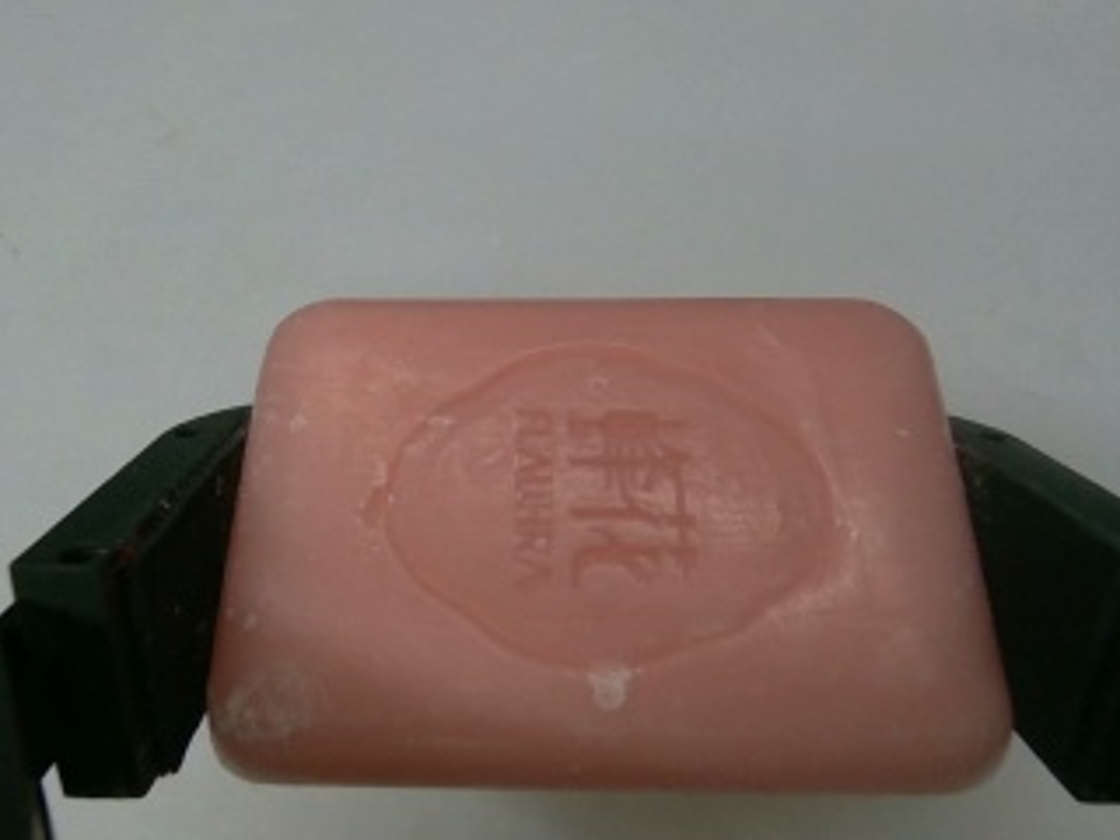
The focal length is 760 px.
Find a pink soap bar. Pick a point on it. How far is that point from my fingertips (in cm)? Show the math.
Where the fingertips would meet: at (573, 463), depth: about 11.2 cm
Pink soap bar: at (603, 568), depth: about 7.2 cm
Ahead = object depth - fingertip depth = 7.2 - 11.2 = -4.0 cm
Right of the fingertips: about 0.0 cm
Down from the fingertips: about 0.8 cm
Total distance = sqrt(ahead^2 + right^2 + down^2) = sqrt((-4.0)^2 + 0.0^2 + 0.8^2) = 4.1 cm
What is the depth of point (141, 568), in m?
0.067
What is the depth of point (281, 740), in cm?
6.9
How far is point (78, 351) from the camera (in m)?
0.250
